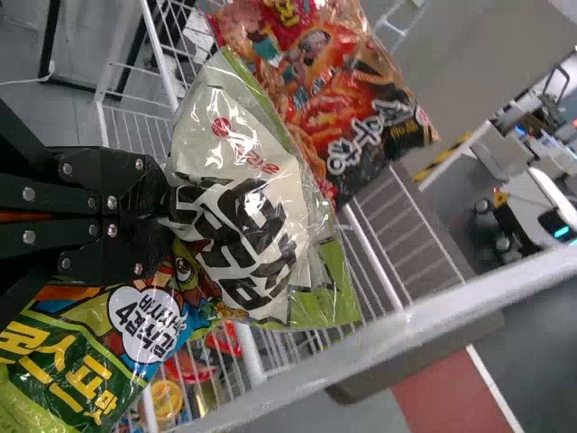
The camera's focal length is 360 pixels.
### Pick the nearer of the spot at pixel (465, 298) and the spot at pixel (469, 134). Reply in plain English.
The spot at pixel (465, 298) is nearer.

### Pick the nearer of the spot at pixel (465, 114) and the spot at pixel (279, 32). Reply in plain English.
The spot at pixel (279, 32) is nearer.

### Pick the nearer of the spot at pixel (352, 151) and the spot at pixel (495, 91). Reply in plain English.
The spot at pixel (352, 151) is nearer.

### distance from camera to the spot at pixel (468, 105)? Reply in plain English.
It's roughly 1.90 metres from the lens.

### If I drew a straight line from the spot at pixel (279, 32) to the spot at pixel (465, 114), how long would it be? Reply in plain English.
My estimate is 1.68 metres.

